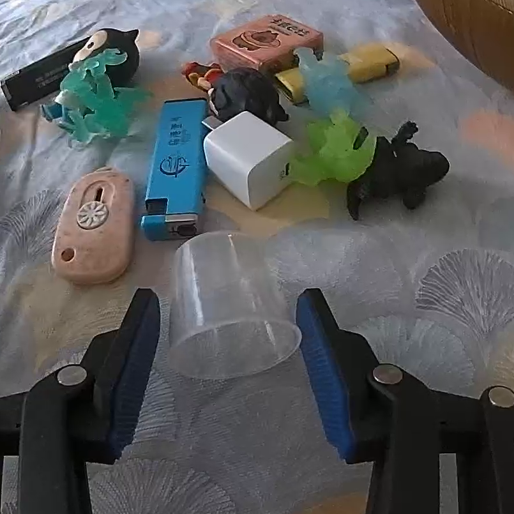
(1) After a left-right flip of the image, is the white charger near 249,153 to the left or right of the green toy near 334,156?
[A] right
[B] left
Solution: A
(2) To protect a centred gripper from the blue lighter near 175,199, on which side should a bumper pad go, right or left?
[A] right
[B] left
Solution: B
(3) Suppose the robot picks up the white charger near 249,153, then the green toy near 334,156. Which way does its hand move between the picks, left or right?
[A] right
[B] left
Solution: A
